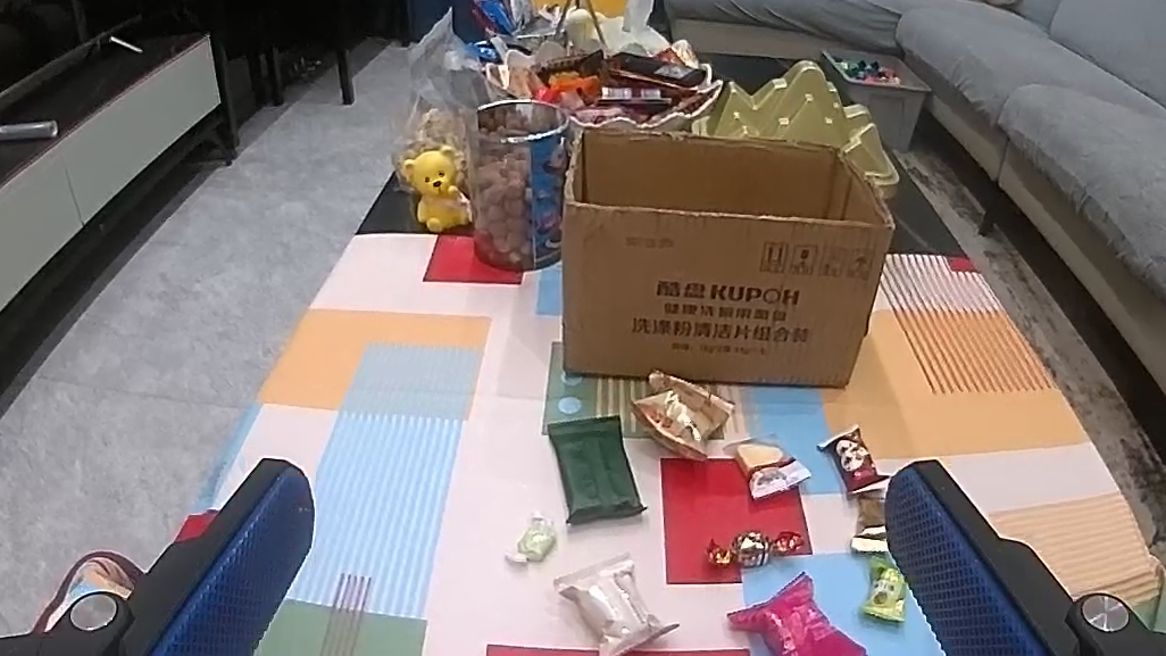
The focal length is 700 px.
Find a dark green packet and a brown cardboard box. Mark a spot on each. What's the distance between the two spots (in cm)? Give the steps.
Dark green packet: at (591, 450), depth ≈ 48.0 cm
Brown cardboard box: at (710, 260), depth ≈ 48.0 cm
Difference across the image ≈ 15.7 cm
Depth difference = 48.0 − 48.0 = 0.0 cm
Distance = √(difference across the image² + depth difference²) = √(15.7² + 0.0²) = 15.7 cm
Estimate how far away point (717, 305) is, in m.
0.500
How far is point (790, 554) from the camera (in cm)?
41.3
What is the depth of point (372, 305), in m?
0.622
